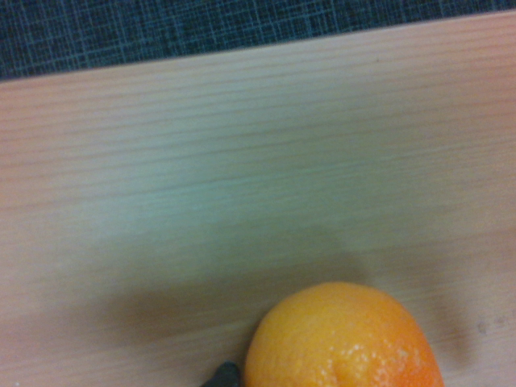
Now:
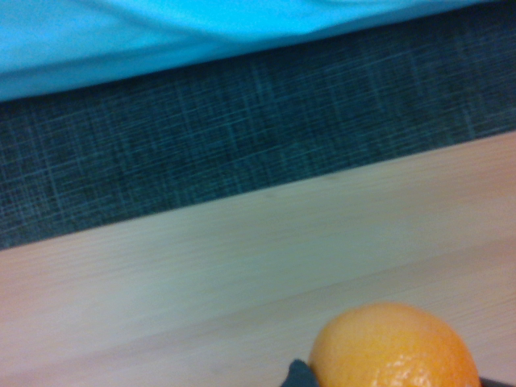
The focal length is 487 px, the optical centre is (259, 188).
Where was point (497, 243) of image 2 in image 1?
out of view
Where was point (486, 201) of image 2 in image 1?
out of view
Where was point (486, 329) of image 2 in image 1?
out of view
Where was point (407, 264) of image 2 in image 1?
out of view
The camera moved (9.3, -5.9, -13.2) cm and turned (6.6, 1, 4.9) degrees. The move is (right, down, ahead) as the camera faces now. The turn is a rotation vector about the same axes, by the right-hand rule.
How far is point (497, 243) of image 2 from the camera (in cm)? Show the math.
Same point in image 1: out of view, so can't triangulate
Depth ≈ 28.5 cm
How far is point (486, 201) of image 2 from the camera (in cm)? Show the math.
Same point in image 1: out of view, so can't triangulate
Depth ≈ 28.7 cm
